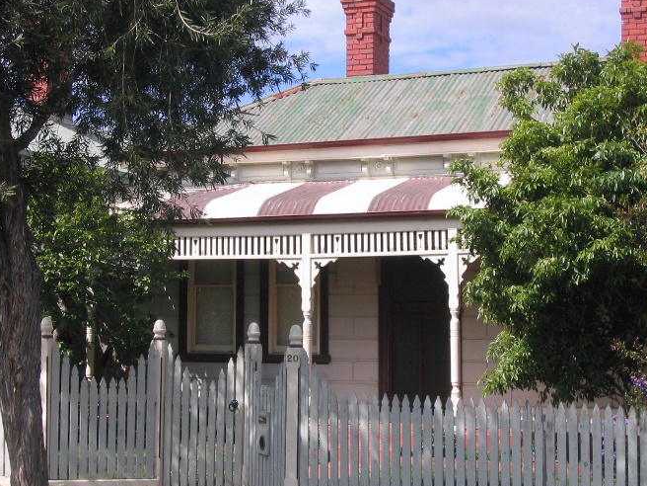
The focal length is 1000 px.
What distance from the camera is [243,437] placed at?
374 inches

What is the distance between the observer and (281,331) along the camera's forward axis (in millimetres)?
15871

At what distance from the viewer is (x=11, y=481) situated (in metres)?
7.77

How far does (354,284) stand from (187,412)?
5991 millimetres

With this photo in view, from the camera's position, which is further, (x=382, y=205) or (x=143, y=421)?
(x=382, y=205)

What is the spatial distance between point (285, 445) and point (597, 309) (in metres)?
4.12

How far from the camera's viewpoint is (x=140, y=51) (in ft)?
26.8

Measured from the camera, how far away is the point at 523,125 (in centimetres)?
1109

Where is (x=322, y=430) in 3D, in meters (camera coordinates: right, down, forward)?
(-0.01, 1.63, 8.71)

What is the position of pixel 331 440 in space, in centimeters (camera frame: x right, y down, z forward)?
(7, 171, 869)

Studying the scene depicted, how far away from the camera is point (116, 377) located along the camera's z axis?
13.9 metres

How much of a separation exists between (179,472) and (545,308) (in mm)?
4305

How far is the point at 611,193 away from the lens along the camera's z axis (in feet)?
33.7

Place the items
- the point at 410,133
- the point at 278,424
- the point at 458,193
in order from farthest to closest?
the point at 410,133 > the point at 458,193 > the point at 278,424

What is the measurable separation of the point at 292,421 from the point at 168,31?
11.5ft

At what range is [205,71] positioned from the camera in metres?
8.52

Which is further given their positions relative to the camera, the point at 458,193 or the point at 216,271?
the point at 216,271

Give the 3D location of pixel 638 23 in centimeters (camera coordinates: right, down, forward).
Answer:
(536, -374, 1716)

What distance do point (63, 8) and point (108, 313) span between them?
5.67 metres

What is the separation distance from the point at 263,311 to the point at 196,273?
140cm

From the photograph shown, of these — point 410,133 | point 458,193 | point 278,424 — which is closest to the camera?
point 278,424

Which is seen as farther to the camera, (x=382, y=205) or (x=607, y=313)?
(x=382, y=205)

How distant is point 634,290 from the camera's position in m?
10.9
